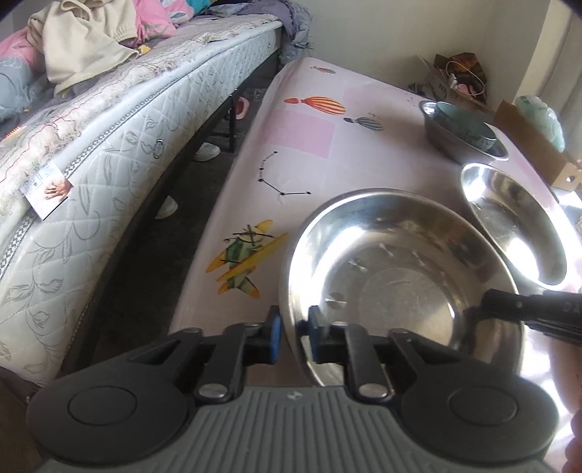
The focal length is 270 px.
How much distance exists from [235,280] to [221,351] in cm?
11.2

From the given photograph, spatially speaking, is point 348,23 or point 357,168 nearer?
point 357,168

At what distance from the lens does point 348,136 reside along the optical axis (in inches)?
12.92

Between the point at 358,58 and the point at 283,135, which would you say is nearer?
the point at 283,135

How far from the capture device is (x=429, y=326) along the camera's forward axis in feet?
0.57

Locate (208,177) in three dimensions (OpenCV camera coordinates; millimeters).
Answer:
(-302, -258, 920)

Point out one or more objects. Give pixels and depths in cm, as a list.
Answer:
- steel basin (400, 284): 19.1 cm
- pink table (305, 145): 30.1 cm
- quilted mattress (108, 145): 34.1 cm

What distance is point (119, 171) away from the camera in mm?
390

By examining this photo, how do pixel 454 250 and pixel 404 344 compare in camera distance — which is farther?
pixel 454 250

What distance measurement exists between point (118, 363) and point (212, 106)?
81.7cm

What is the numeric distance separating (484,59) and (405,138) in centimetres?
163.9

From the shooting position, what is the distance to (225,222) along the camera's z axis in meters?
0.22

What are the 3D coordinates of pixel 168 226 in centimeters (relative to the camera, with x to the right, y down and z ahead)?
(-38.1, -6.8, 77.2)

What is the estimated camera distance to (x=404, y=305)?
0.599 feet

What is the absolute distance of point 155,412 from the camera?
0.05 m

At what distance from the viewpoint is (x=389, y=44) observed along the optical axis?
133.1 cm

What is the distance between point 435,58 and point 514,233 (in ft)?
5.77

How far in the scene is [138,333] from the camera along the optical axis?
0.57 meters
